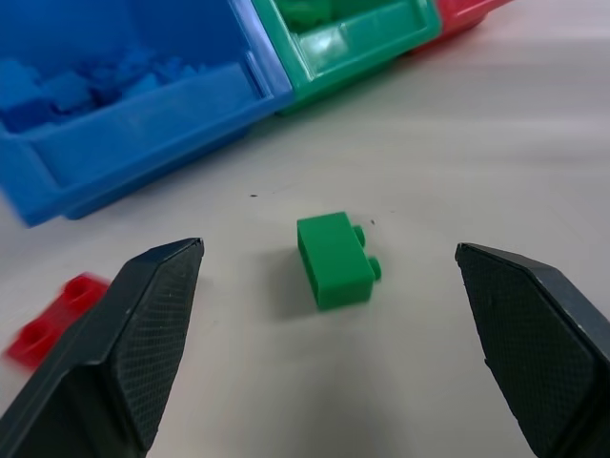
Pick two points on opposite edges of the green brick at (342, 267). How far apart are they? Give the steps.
Real size: about 3.3 cm
Edges: (326, 215), (353, 303)
Size in the image = sqrt((353 - 326)^2 + (303 - 215)^2) = 92 px
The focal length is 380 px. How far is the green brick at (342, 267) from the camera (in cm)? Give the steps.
Depth = focal length * real size / size in the image = 380 * 3.3 / 92 = 13.6 cm
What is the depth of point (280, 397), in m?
0.107
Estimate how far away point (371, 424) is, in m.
0.100
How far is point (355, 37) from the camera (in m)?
0.198
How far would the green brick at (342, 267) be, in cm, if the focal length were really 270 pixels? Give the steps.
Depth = focal length * real size / size in the image = 270 * 3.3 / 92 = 9.7 cm
